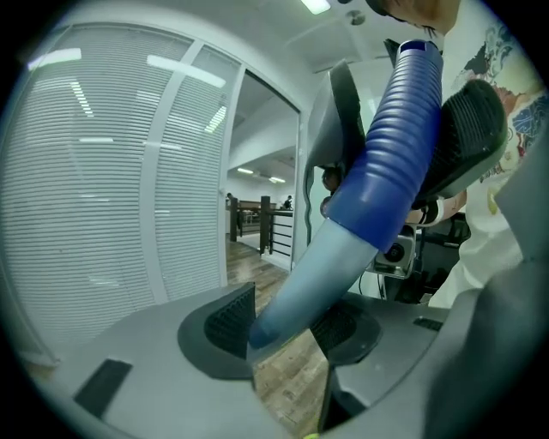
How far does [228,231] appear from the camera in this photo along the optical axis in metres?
4.358

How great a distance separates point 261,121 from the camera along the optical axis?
265.1cm

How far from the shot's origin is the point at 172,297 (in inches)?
25.76

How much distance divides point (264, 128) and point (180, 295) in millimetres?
3257

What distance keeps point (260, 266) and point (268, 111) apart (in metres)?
3.387

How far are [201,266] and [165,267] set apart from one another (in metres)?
0.238

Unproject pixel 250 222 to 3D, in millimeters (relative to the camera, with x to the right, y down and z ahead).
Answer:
(-971, 117, 4532)

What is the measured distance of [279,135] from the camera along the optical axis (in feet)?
7.656

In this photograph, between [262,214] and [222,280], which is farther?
[262,214]

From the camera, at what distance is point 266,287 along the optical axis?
1.687 meters

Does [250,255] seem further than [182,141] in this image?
Yes

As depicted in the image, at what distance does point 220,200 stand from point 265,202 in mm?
1886

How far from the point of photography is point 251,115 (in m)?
2.872

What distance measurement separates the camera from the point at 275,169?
4.265 m

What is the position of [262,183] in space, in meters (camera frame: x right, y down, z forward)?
(-0.591, -1.405, 4.877)

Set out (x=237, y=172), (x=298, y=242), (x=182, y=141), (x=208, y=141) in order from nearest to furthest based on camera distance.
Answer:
1. (x=182, y=141)
2. (x=208, y=141)
3. (x=298, y=242)
4. (x=237, y=172)

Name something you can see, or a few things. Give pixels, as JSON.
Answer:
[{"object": "mop handle", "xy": [386, 146]}]

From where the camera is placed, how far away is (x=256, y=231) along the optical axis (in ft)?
15.319
